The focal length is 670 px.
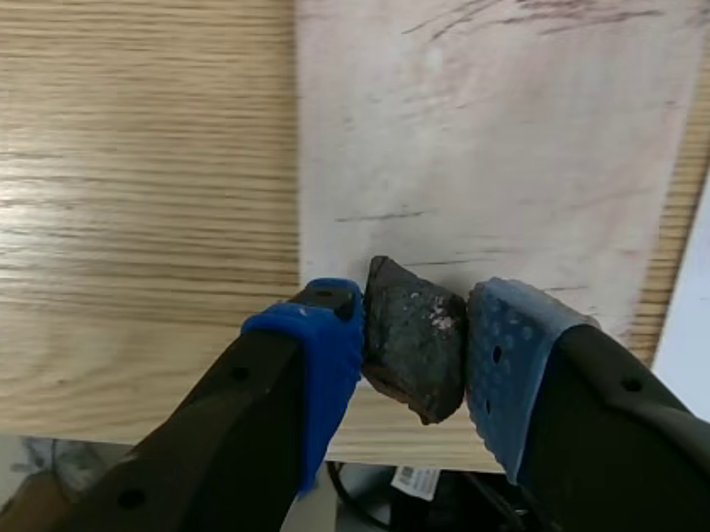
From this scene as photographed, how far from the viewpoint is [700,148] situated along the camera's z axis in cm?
12.1

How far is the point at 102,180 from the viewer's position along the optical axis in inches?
5.11

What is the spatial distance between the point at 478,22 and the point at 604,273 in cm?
5.0

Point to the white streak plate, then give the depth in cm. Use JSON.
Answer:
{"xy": [502, 134], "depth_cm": 10.9}

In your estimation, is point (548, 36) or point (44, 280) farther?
point (44, 280)

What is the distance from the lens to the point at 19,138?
127mm

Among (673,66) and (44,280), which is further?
(44,280)

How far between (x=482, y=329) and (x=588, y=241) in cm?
3.0

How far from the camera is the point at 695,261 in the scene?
13.0 cm

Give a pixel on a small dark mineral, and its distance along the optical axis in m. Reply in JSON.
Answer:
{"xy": [407, 329], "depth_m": 0.144}

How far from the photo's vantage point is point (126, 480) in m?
0.082

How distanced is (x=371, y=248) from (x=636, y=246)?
4.7 cm

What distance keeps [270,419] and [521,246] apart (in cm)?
5.3

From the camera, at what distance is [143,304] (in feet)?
0.465

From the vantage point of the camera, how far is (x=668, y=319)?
0.136 metres

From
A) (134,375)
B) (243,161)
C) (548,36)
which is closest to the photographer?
(548,36)

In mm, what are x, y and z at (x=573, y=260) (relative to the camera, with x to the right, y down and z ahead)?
(39, -1, 120)

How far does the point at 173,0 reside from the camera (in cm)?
11.5

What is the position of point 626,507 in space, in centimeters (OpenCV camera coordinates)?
(4.0, 3.6, 9.8)
